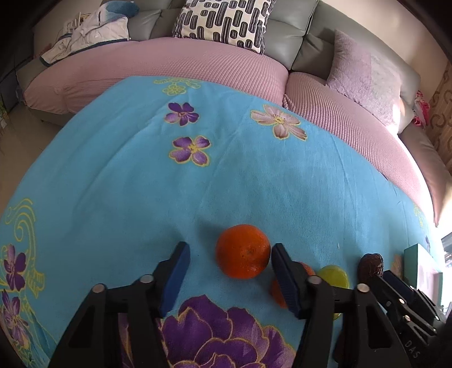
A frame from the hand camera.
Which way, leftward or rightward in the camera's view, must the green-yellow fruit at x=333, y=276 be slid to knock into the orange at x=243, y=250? leftward
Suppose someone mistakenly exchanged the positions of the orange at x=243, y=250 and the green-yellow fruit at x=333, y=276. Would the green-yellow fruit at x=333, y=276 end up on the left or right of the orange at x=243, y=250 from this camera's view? left
